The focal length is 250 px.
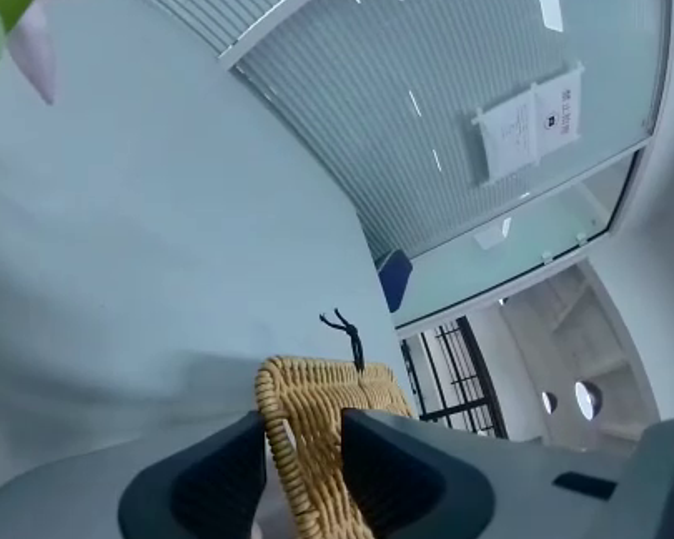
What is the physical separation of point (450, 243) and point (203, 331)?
4.197ft

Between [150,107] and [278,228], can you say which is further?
[278,228]

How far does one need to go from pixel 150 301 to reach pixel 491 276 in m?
2.177

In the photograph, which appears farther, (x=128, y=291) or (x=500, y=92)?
(x=500, y=92)

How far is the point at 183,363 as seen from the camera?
0.134m

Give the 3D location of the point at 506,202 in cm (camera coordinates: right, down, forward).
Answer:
(79.1, -32.0, 107.3)

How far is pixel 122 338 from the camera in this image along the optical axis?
10.6cm

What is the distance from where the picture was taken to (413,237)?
1.151 metres

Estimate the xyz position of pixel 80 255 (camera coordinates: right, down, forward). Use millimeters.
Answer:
(-146, -12, 102)

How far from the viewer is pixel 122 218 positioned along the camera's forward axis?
0.137 m

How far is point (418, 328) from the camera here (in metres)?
2.145

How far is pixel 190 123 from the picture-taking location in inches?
10.31

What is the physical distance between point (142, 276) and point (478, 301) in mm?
2213

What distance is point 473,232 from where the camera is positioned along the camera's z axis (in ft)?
3.908

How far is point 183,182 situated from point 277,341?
17.9 cm

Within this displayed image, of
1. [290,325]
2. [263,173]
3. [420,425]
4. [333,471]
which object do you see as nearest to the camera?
[420,425]

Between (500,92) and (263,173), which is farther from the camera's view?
(500,92)

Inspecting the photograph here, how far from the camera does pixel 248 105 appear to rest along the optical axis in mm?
463

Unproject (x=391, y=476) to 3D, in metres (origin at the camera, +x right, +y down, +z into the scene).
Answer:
(0.019, 0.064, 0.064)

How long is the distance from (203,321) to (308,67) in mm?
662

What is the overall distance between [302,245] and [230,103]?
0.303 meters

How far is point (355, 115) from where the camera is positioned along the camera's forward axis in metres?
0.668

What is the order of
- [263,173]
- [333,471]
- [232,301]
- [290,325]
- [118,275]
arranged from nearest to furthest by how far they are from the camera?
[333,471] → [118,275] → [232,301] → [290,325] → [263,173]
